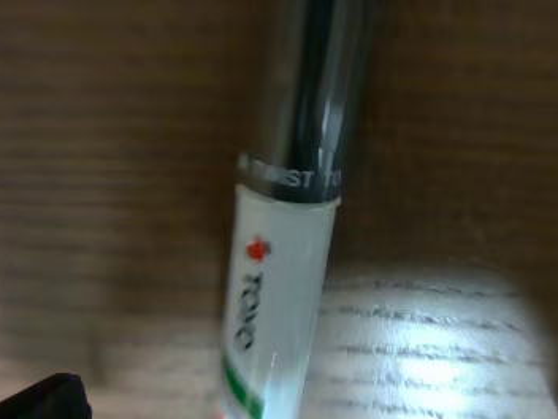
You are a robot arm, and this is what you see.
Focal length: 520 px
Q: in the gripper's own frame, how should the end effector translate to align with the marker at 292,161?
[a] left 4 millimetres, then up 47 millimetres
[b] left 4 millimetres, then down 47 millimetres
Answer: a
For this image, determine the depth of the marker at 292,161.
[a] 75 millimetres
[b] 126 millimetres
[c] 358 millimetres
[d] 212 millimetres
Answer: a
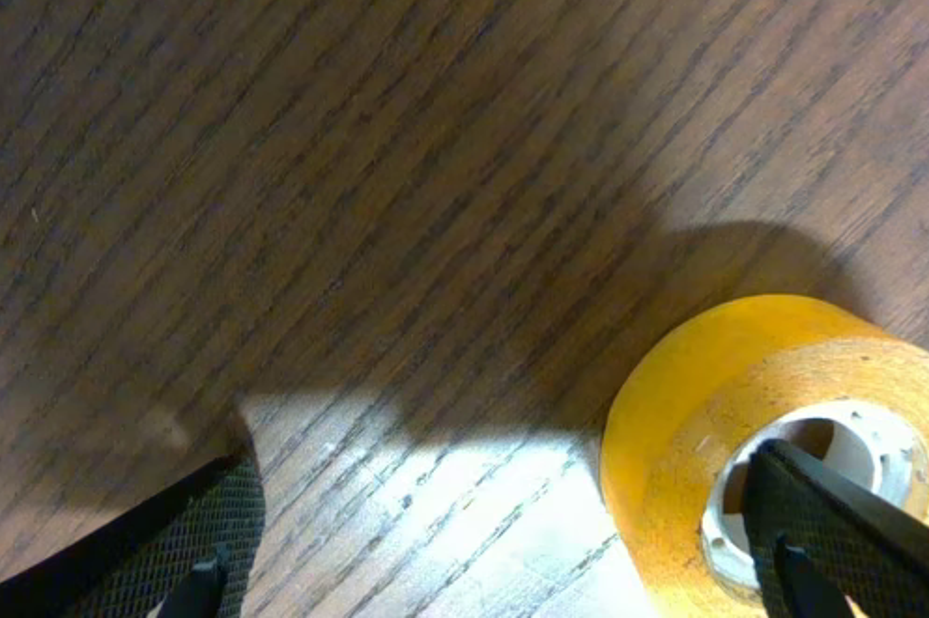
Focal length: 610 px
Q: in the gripper's own frame, how should the end effector translate to align with the tape roll at 774,355?
[a] right 38 millimetres, then down 29 millimetres
[b] left 38 millimetres, then up 29 millimetres
[c] right 38 millimetres, then up 29 millimetres
[d] left 38 millimetres, then down 29 millimetres
Answer: c
For this image, determine the depth of the tape roll at 774,355.
[a] 166 millimetres
[b] 239 millimetres
[c] 80 millimetres
[d] 115 millimetres
Answer: c
